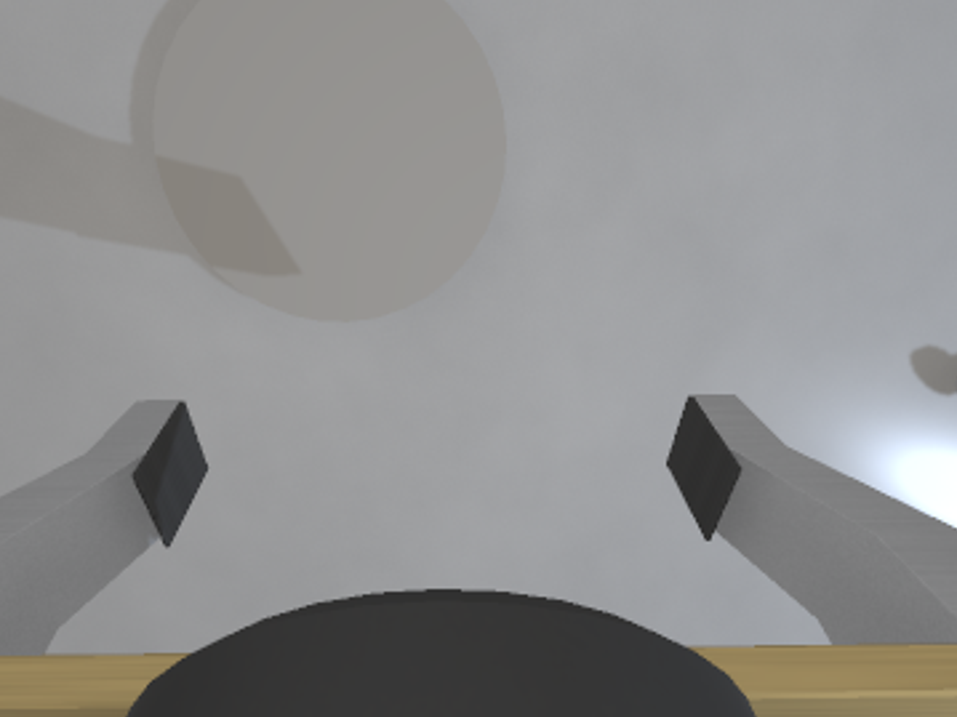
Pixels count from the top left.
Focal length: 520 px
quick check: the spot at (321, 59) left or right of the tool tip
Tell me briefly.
Looks like left.
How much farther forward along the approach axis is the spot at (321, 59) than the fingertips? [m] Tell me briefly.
Approx. 0.082 meters.
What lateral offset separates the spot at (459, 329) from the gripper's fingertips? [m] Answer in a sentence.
My estimate is 0.008 meters right.
